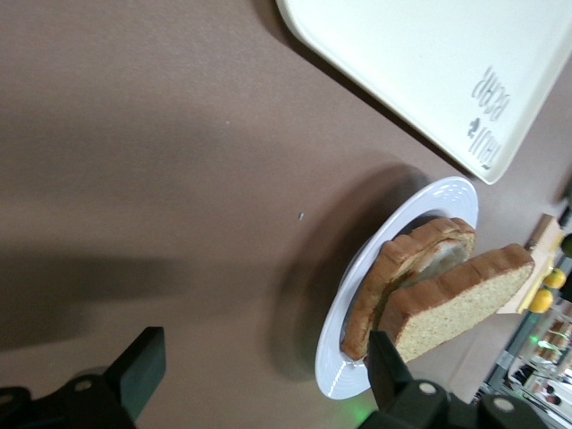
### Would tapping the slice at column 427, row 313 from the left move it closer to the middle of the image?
No

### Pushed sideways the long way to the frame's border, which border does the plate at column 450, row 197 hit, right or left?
Left

